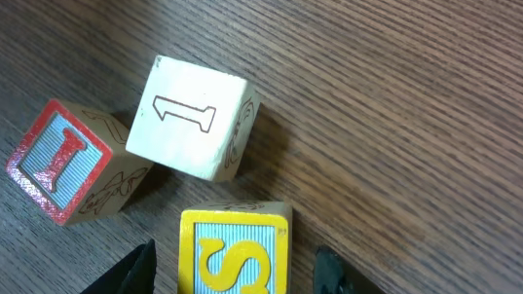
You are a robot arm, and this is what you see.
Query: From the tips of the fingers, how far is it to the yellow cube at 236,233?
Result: 0.016 m
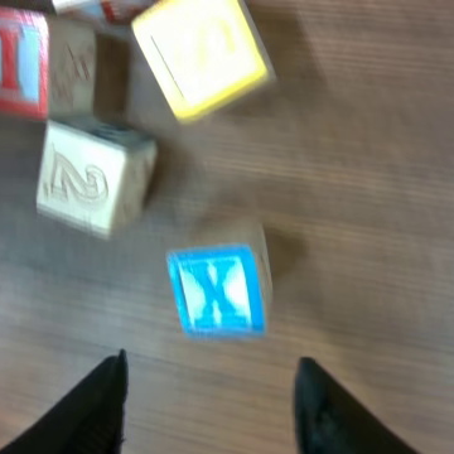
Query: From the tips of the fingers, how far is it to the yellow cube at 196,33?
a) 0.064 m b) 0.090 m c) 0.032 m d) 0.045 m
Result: b
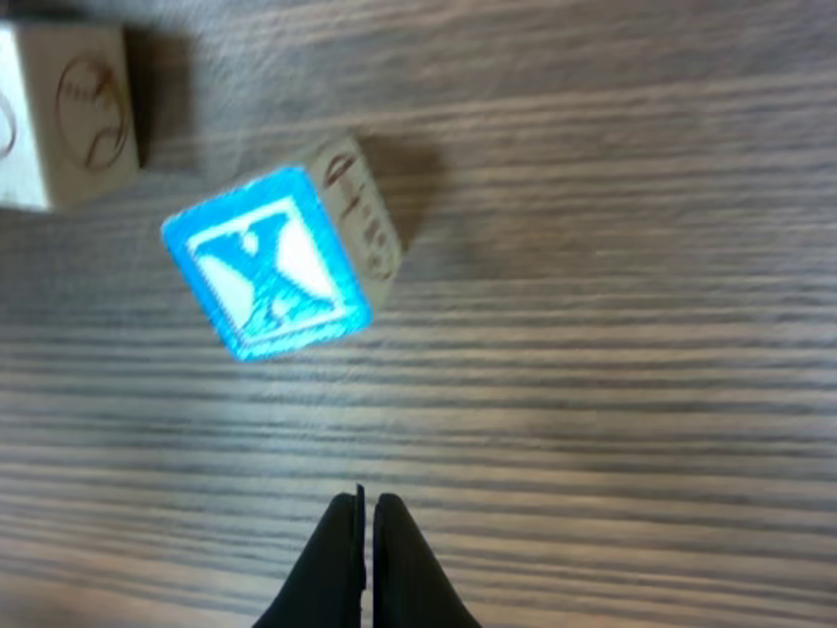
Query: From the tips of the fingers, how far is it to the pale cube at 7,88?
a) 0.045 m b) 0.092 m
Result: b
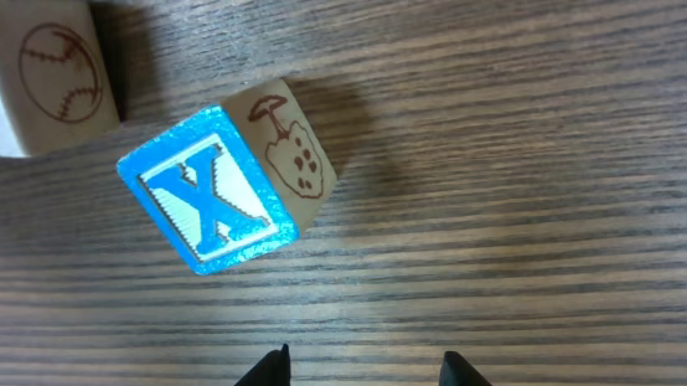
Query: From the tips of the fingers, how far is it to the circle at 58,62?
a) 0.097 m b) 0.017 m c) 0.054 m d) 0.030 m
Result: a
